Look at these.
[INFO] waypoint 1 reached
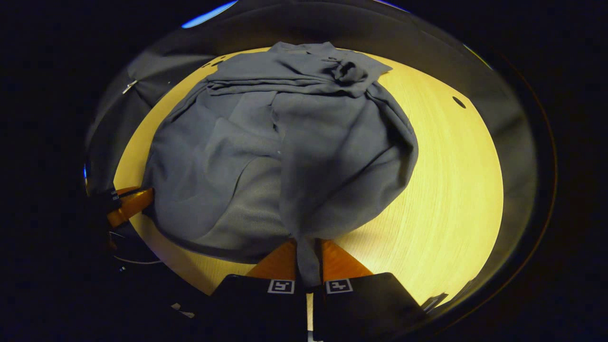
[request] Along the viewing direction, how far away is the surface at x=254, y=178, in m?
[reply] 0.165
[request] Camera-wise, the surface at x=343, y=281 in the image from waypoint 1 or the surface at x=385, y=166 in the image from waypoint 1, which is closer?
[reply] surface at x=343, y=281 in the image from waypoint 1
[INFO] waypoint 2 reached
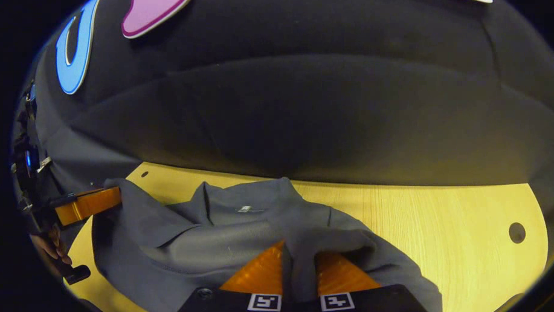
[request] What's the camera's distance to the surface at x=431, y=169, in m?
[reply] 0.218
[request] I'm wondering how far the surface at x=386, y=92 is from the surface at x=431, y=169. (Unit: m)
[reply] 0.173
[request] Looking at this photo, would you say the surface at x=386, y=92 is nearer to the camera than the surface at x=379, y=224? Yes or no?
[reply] Yes.
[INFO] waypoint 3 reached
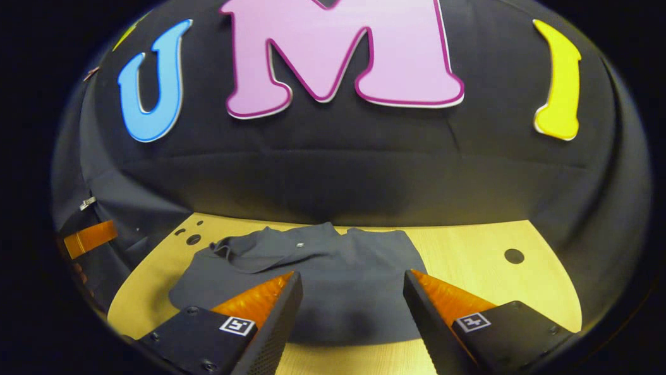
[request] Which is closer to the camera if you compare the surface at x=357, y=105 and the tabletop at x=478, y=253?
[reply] surface at x=357, y=105
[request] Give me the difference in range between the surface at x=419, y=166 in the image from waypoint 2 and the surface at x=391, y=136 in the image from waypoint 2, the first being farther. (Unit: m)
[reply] 0.031
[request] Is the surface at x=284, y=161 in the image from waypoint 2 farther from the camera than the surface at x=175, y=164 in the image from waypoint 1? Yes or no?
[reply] Yes.
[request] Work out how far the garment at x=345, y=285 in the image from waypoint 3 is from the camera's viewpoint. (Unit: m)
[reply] 0.315
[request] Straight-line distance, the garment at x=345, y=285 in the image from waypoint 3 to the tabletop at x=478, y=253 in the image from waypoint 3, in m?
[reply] 0.297
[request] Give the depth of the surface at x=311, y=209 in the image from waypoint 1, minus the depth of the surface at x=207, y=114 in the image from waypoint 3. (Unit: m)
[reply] -0.145
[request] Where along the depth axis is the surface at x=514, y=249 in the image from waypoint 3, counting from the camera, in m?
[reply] 0.304
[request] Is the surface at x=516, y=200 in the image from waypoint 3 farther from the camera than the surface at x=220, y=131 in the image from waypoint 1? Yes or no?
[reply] Yes.
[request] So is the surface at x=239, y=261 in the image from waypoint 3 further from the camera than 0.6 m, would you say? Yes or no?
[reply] No.
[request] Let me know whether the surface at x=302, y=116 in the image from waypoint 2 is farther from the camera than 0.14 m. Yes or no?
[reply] Yes.
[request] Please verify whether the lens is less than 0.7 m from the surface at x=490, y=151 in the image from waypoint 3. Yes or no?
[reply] Yes.
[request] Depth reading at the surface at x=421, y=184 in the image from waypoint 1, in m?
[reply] 0.154
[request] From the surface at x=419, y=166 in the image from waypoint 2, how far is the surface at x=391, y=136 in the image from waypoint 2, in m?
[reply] 0.090
